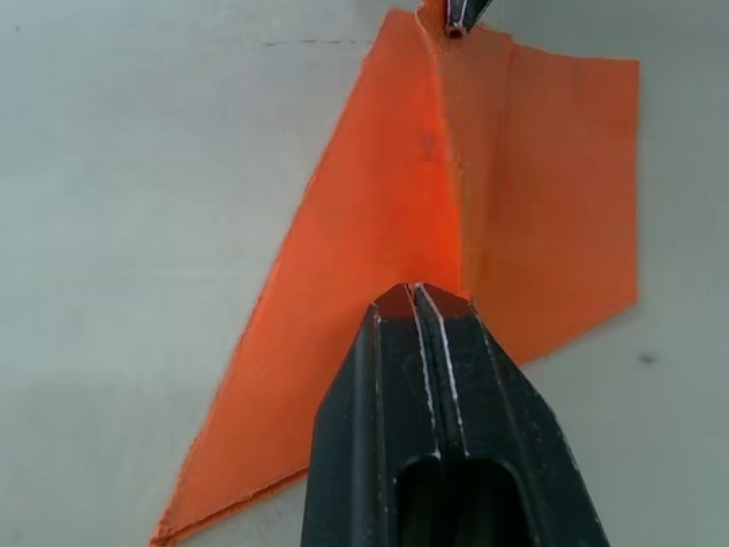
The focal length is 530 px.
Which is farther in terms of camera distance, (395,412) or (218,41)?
(218,41)

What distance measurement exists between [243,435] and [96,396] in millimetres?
31

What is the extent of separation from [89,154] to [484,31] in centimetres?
11.0

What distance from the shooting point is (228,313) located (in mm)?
108

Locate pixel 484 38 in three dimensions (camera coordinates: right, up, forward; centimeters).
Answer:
(3.3, 6.5, 14.5)

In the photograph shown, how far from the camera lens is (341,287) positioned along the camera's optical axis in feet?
0.338

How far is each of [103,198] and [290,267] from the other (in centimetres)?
5.1

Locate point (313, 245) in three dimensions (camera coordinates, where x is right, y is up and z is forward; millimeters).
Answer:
(-11, 6, 110)

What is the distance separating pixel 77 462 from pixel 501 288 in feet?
0.284

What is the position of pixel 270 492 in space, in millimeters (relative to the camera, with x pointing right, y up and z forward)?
(-17, -39, 94)

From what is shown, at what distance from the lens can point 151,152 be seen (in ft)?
0.433

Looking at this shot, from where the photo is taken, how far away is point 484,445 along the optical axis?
0.059m

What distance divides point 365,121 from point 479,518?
0.095m

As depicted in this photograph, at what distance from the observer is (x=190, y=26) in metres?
0.156

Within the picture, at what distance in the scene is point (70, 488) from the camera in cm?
9.3

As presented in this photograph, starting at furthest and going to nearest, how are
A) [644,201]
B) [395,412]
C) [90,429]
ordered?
[644,201]
[90,429]
[395,412]

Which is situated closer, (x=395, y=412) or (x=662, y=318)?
(x=395, y=412)

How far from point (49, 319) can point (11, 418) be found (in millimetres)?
20

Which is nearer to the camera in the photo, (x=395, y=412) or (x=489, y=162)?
(x=395, y=412)

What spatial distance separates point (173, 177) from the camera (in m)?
0.127

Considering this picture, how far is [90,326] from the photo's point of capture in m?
0.107

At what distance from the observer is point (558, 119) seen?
5.44 inches

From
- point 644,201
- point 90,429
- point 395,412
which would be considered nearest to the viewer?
point 395,412
